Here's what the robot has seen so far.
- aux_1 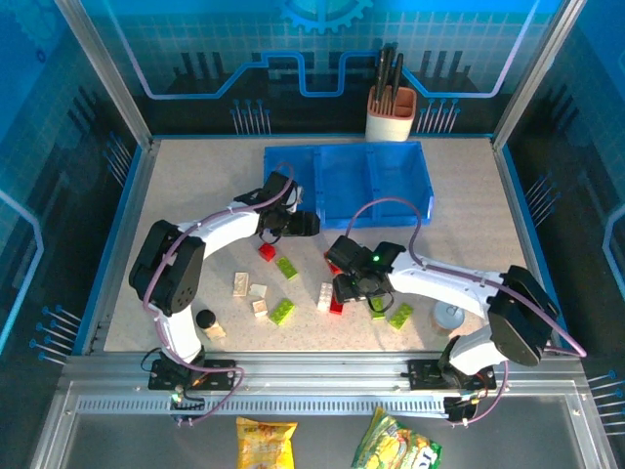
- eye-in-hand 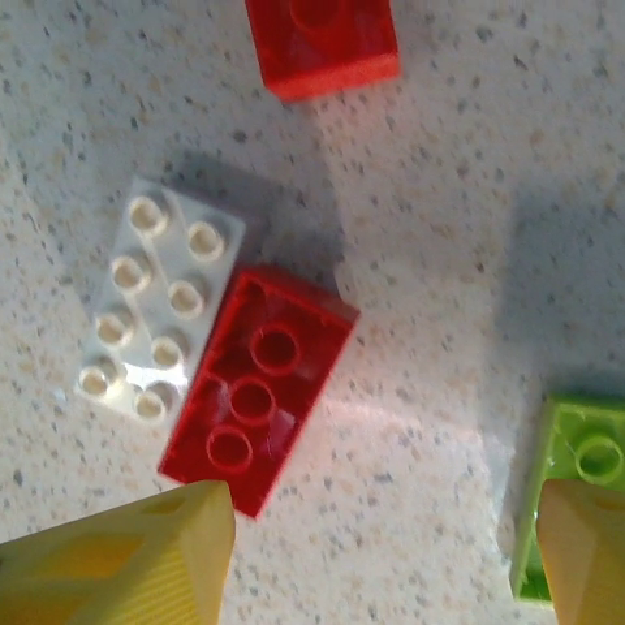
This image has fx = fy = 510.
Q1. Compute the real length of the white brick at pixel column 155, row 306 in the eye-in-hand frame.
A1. 6.3 cm, roughly.

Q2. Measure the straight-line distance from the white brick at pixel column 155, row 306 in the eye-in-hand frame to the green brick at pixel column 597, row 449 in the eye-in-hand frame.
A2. Just about 12.8 cm.

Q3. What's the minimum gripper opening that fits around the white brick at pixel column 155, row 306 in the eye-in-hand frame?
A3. 3.1 cm

